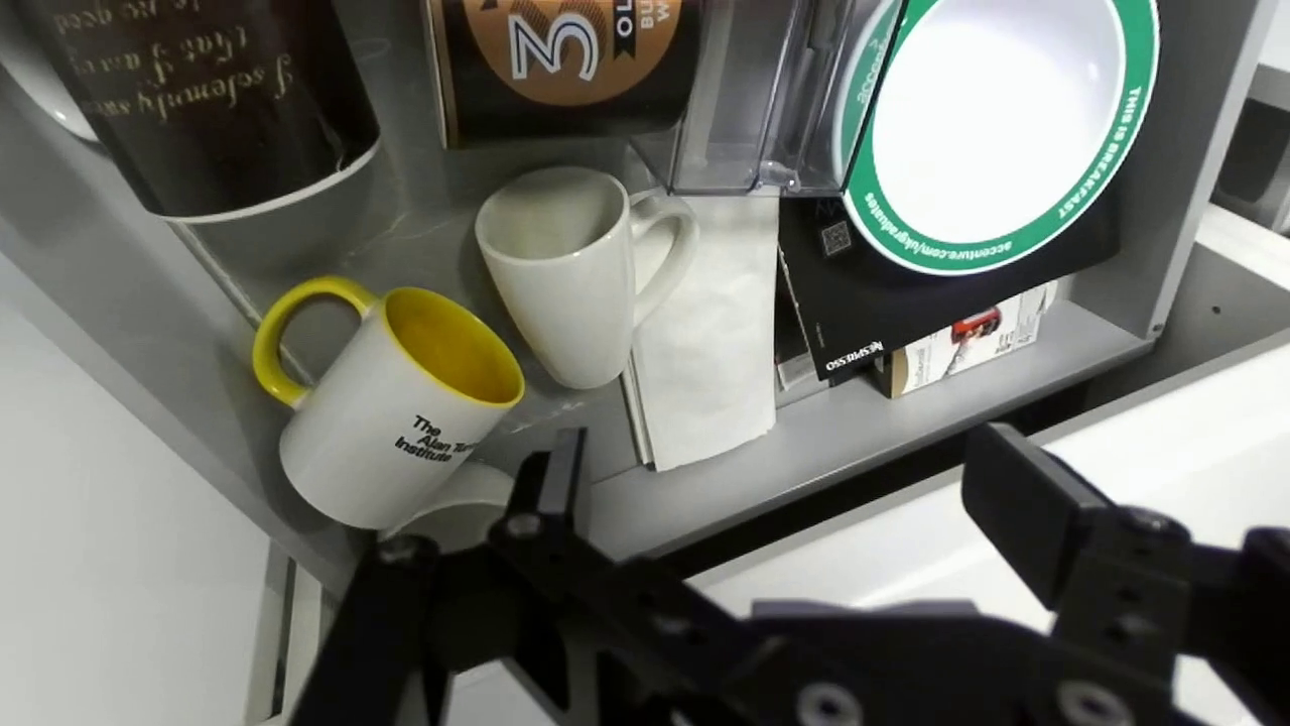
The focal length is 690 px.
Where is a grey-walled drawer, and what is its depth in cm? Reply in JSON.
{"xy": [1192, 191], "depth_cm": 38.6}
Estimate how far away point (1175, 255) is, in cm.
41.5
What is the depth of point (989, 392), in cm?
46.9
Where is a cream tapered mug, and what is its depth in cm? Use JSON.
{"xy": [568, 303], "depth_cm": 31.3}
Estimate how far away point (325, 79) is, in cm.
23.1
